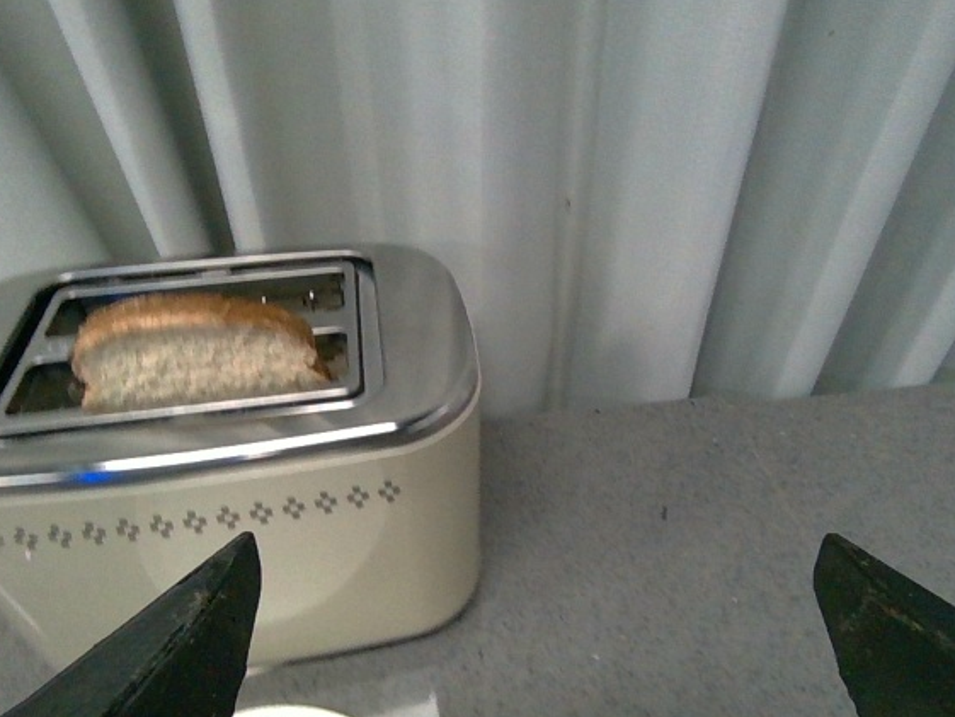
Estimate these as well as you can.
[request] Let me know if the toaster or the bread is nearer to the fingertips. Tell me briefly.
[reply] The bread is the closer one.
